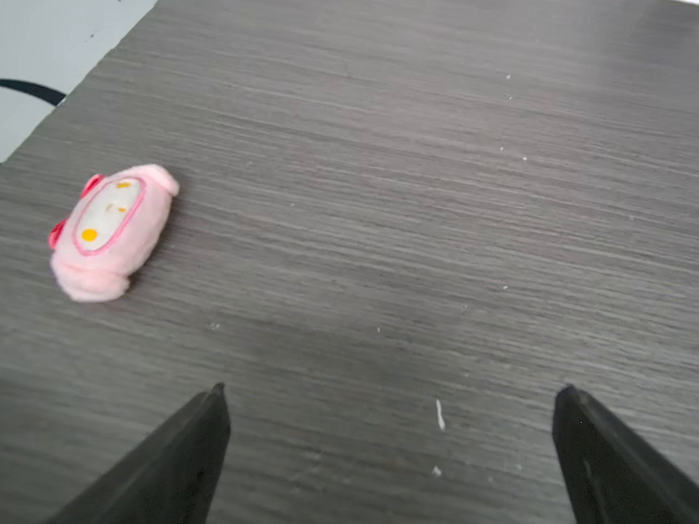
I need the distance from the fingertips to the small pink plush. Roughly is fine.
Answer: 13cm
